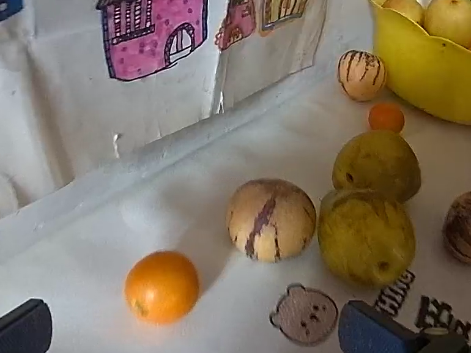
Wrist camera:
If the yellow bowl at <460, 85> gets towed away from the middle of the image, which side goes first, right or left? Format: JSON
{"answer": "right"}
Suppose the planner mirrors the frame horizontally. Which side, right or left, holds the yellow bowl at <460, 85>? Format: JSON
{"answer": "left"}
